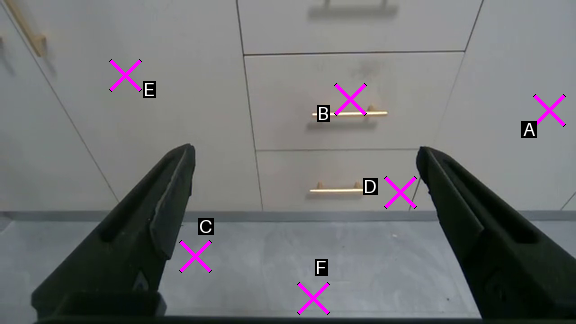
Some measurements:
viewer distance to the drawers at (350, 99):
63.5cm
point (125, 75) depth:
59.3cm
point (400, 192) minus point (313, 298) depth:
12.6cm
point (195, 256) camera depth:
80.5cm
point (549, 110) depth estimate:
67.1cm
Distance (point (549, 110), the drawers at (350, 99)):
46.6cm
